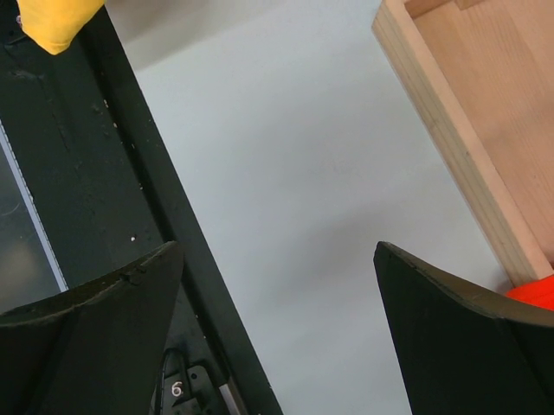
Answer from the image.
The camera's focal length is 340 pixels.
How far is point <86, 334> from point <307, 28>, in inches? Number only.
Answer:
15.4
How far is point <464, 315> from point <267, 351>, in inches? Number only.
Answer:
12.7
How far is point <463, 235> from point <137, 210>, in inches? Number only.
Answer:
14.1
